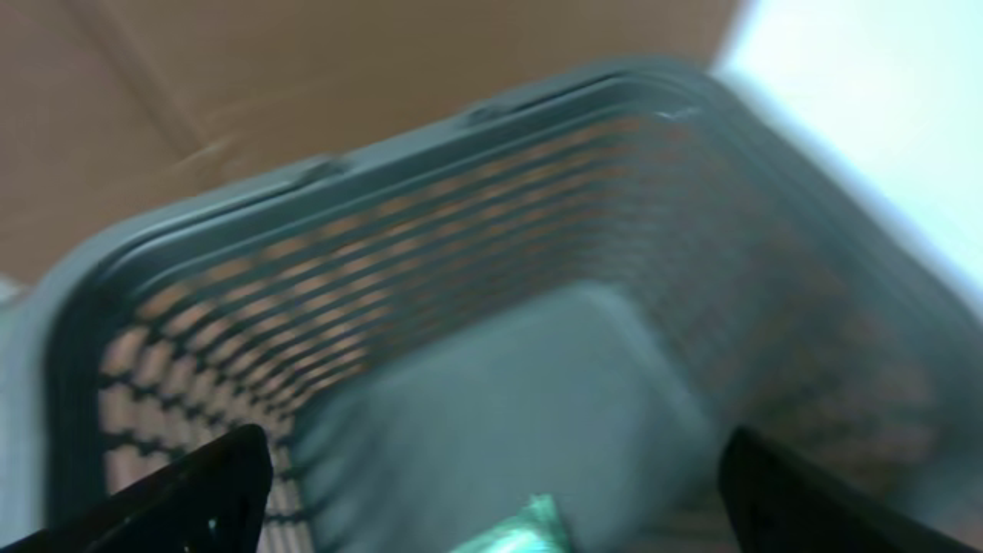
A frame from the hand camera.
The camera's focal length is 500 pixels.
How far in front of the end effector tip, along its axis, is the basket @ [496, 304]? -> 0.361 metres
L/R offset to the basket from the tips? -> 0.001 metres to the right
